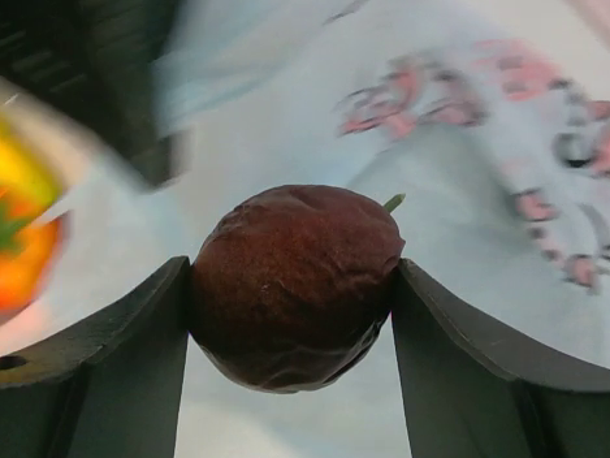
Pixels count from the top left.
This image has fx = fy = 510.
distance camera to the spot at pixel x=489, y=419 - 8 centimeters
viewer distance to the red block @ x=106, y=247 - Can't see any red block
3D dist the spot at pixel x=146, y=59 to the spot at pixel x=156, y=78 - 1 centimeter
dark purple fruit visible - Yes
